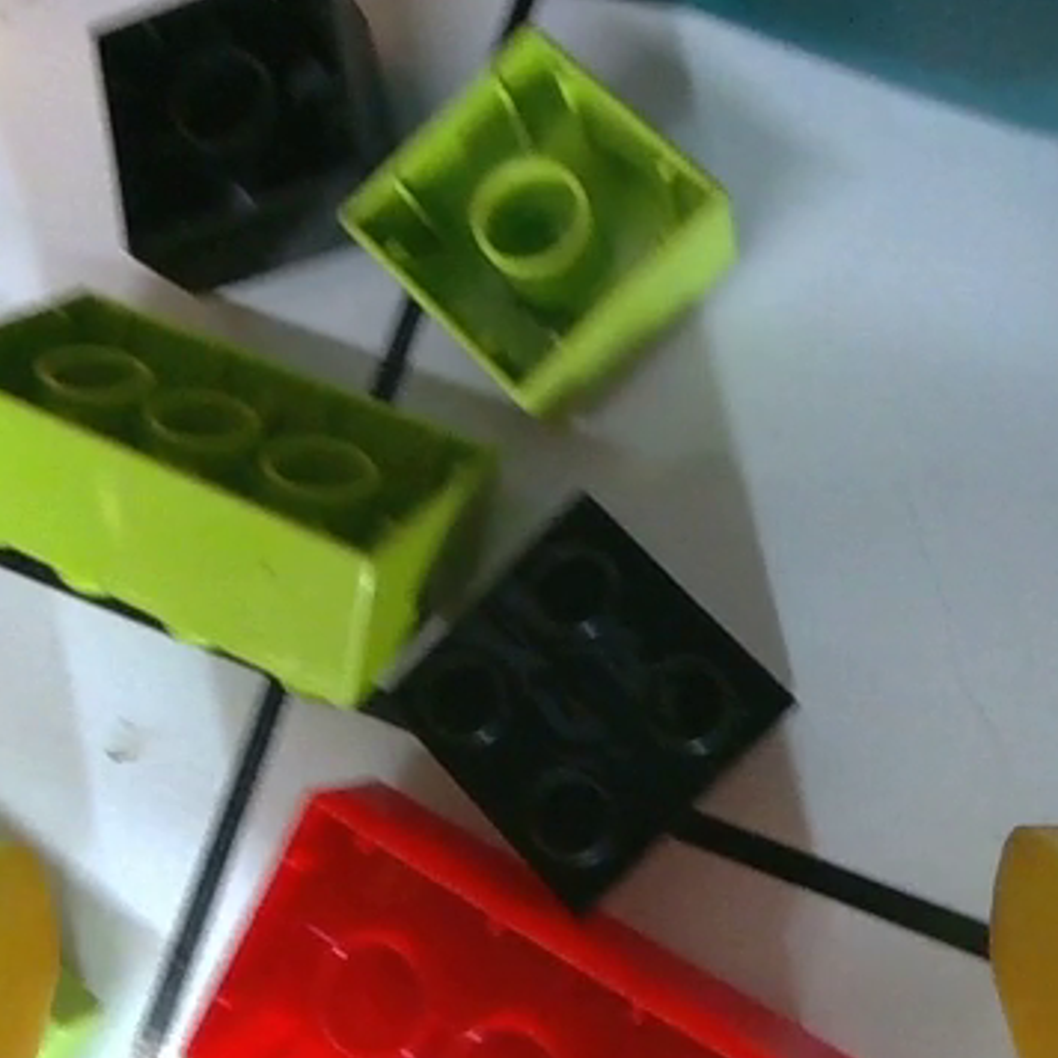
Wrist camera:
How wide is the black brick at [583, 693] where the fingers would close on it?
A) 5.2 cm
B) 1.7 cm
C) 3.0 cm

C) 3.0 cm

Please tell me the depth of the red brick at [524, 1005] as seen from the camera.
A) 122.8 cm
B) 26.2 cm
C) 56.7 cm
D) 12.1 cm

D) 12.1 cm

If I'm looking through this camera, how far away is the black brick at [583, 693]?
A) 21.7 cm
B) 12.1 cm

B) 12.1 cm

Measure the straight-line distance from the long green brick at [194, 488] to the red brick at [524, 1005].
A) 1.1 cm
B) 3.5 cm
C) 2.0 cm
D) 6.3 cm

D) 6.3 cm

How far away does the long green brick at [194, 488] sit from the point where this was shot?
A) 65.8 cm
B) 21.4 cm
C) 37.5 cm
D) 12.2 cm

D) 12.2 cm

